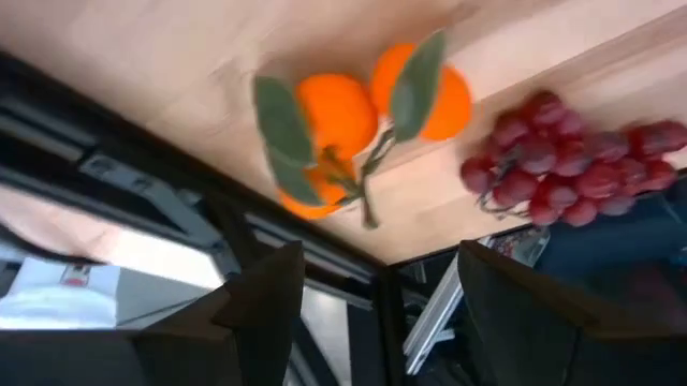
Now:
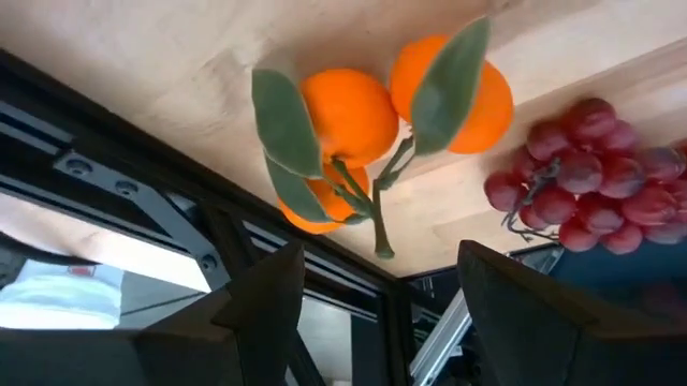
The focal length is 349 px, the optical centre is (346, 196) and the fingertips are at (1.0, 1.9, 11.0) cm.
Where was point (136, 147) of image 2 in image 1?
[150, 149]
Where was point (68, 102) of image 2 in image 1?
[91, 111]
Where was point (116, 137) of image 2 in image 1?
[133, 141]
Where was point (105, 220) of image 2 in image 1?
[120, 217]
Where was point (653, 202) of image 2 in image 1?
[599, 177]
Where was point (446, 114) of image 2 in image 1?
[415, 109]
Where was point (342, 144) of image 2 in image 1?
[332, 138]
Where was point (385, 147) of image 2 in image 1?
[369, 139]
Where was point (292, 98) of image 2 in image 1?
[287, 101]
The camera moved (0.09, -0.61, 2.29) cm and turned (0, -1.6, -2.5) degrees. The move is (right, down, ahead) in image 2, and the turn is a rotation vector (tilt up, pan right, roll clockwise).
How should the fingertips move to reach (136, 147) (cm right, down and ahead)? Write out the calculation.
In image 1: (150, 149)
Lens distortion: small
Corrected for the turn = (150, 149) rotated by (0, 1.6, 2.5) degrees = (165, 142)
Shift in x = 165 - 136 = 29 px
Pixels from centre = 165 - 346 = -181 px
Depth = (focal length * move right - pixels from centre * move ahead) / shift = (349 * 0.09 - (-181) * 2.29) / 29 = (31.41 - (-414.49)) / 29 = 445.9 / 29 = 15.4 cm
Right of the camera = (x - centre x) * depth / focal length = (136 - 346) * 15.4 / 349 = -9.3 cm
Down from the camera = (y - centre y) * depth / focal length = (147 - 196) * 15.4 / 349 = -2.2 cm
From the fingertips = (right, down, depth) - fingertips = (-9.3, -2.2, 15.4) - (1.0, 1.9, 11.0) = (-10.3, -4.1, 4.4) cm
Would the fingertips close on that exact spot? no
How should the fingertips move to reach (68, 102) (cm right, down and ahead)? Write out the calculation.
In image 1: (91, 111)
Lens distortion: small
Corrected for the turn = (91, 111) rotated by (0, 1.6, 2.5) degrees = (109, 102)
Shift in x = 109 - 68 = 41 px
Pixels from centre = 109 - 346 = -237 px
Depth = (focal length * move right - pixels from centre * move ahead) / shift = (349 * 0.09 - (-237) * 2.29) / 41 = (31.41 - (-542.73)) / 41 = 574.14 / 41 = 14.0 cm
Right of the camera ~ -11.3 cm
Down from the camera ~ -3.8 cm
From the fingertips = (right, down, depth) - fingertips = (-11.3, -3.8, 14.0) - (1.0, 1.9, 11.0) = (-12.3, -5.7, 3.0) cm
Would the fingertips close on that exact spot? no
